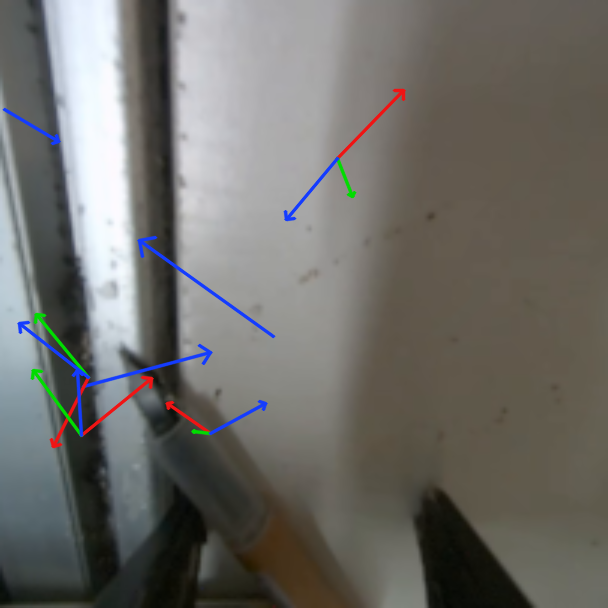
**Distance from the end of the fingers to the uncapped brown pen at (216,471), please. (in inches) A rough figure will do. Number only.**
1

